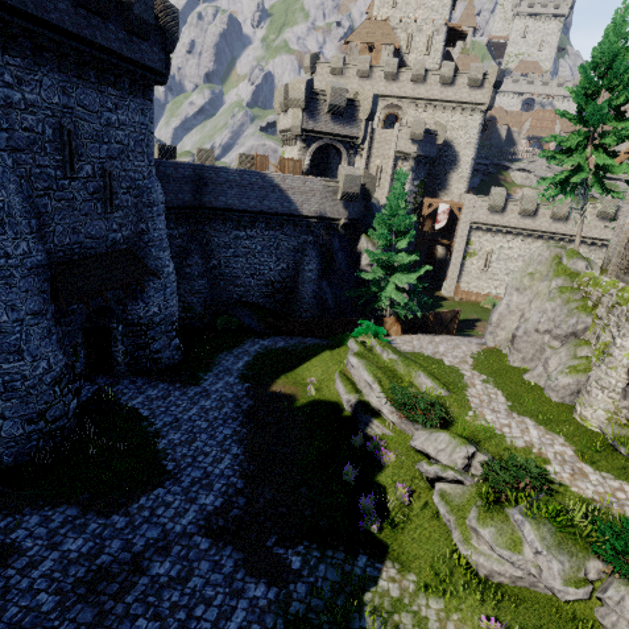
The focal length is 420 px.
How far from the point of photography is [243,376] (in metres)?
22.8

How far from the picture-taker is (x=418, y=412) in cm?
1618

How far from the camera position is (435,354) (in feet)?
75.3

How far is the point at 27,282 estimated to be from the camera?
14.2 m

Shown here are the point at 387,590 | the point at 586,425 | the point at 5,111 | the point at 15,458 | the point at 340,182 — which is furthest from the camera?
the point at 340,182

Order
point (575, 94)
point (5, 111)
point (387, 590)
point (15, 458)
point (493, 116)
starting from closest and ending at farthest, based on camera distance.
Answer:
point (387, 590) → point (5, 111) → point (15, 458) → point (575, 94) → point (493, 116)

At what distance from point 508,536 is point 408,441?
5785 millimetres

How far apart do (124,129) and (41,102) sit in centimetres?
442

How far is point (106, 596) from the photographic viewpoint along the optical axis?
1054 centimetres

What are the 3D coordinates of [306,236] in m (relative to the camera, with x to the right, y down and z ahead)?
(-0.58, -5.67, 30.96)

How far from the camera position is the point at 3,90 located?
1305cm

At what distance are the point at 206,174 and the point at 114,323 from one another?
11807 mm

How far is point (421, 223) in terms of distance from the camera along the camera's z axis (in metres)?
46.0

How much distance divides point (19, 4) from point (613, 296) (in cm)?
2427

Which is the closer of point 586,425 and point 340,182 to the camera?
point 586,425

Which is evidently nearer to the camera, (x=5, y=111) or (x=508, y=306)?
(x=5, y=111)

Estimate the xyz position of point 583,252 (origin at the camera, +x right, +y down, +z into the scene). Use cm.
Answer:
(2719, -623, 4282)

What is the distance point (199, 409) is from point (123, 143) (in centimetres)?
1230

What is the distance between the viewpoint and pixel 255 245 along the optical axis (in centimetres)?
3007

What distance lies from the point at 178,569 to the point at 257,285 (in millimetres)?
21630

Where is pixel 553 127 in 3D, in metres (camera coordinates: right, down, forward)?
(44.54, -34.88, 79.46)

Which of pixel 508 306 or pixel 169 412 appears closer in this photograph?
pixel 169 412

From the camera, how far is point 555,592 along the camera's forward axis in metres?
10.1
